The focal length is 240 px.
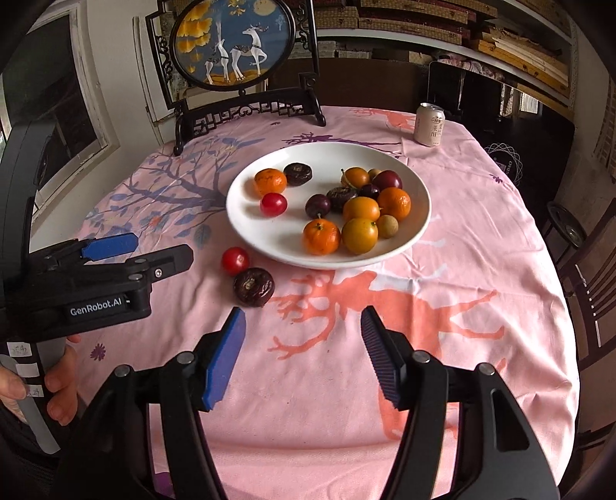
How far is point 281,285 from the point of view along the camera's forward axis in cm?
23.4

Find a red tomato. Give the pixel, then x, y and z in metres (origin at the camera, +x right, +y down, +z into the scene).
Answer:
(273, 205), at (-0.036, -0.054, 0.273)

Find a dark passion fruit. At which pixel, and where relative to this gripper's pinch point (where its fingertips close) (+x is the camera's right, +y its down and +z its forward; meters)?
[253, 287], offset (-0.048, -0.004, 0.084)

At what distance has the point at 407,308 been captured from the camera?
20.3 cm

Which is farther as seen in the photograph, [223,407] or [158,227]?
[158,227]

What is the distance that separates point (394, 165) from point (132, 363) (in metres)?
0.418

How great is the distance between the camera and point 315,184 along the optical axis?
329mm

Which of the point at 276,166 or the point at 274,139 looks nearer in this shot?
the point at 276,166

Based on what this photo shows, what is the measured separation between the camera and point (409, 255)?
24.3 cm

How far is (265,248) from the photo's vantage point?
22.0cm

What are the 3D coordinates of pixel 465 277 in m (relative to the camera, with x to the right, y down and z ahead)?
(0.174, 0.029, 0.214)

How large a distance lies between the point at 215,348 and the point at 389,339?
70 mm

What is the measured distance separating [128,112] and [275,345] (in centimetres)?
154.4

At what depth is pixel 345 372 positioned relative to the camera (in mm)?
173

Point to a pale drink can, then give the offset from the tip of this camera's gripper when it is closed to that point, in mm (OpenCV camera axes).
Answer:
(429, 124), offset (259, -301, 262)

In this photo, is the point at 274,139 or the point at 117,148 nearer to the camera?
the point at 274,139

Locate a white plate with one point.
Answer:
(246, 227)

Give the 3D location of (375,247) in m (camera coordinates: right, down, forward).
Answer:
(0.076, -0.004, 0.245)

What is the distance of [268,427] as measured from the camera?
0.475 ft

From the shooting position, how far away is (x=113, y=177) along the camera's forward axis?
96.2 cm

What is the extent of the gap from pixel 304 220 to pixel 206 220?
0.456 feet
